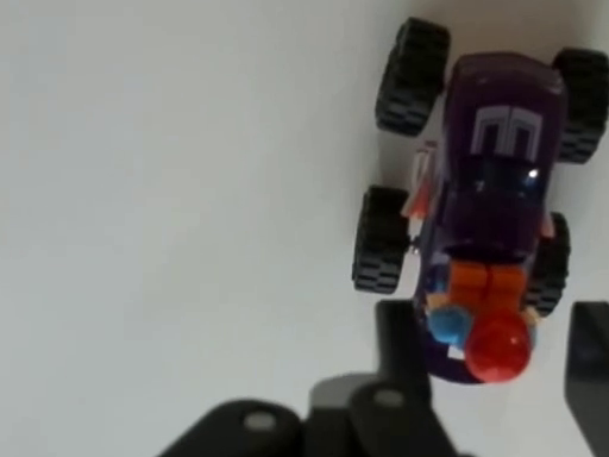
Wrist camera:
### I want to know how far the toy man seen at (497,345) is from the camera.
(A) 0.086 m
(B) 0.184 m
B

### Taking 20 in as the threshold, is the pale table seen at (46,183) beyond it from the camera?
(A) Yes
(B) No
B

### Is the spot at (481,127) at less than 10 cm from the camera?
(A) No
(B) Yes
A

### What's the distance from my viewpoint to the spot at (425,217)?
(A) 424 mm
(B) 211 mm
B

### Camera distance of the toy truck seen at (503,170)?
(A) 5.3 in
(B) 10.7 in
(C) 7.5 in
C

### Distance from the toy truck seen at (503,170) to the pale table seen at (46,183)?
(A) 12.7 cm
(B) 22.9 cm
A

